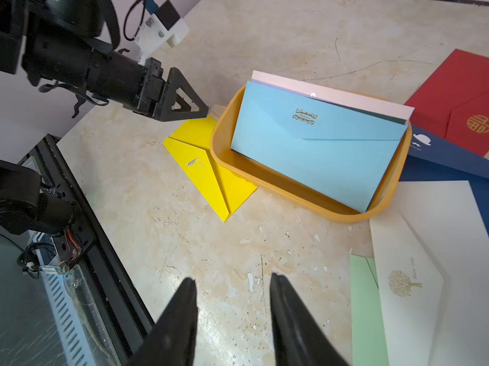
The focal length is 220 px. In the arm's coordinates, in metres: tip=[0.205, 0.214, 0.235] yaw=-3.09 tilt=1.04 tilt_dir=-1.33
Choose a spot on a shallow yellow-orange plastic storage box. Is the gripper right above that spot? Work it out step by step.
Shallow yellow-orange plastic storage box: pixel (237, 159)
Spot straight below the gripper: (288, 300)
Gap right in the image: about -0.062 m
Gap up in the image: about 0.199 m
Image right, in the arm's axes = (cos(yaw), sin(yaw)) = (cos(-3.09), sin(-3.09)) = (-0.999, -0.052)
Image up, in the arm's axes = (-sin(yaw), cos(yaw)) = (0.052, -0.999)
Move = gap right * image right + gap up * image up = -0.062 * (-0.999, -0.052) + 0.199 * (0.052, -0.999) = (0.072, -0.196) m
Target = tip + move = (0.205, 0.214) + (0.072, -0.196) = (0.277, 0.018) m
Distance to move = sqrt(0.072^2 + (-0.196)^2) = 0.209 m
Lined up (within 0.02 m)? 0.209 >= 0.02, so no
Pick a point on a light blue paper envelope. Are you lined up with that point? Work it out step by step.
Light blue paper envelope: pixel (330, 146)
Spot straight below the gripper: (288, 300)
Gap right in the image: about 0.082 m
Gap up in the image: about 0.165 m
Image right, in the arm's axes = (cos(yaw), sin(yaw)) = (cos(-3.09), sin(-3.09)) = (-0.999, -0.052)
Image up, in the arm's axes = (-sin(yaw), cos(yaw)) = (0.052, -0.999)
Move = gap right * image right + gap up * image up = 0.082 * (-0.999, -0.052) + 0.165 * (0.052, -0.999) = (-0.073, -0.169) m
Target = tip + move = (0.205, 0.214) + (-0.073, -0.169) = (0.132, 0.045) m
Distance to move = sqrt((-0.073)^2 + (-0.169)^2) = 0.184 m
Lined up (within 0.02 m)? 0.184 >= 0.02, so no
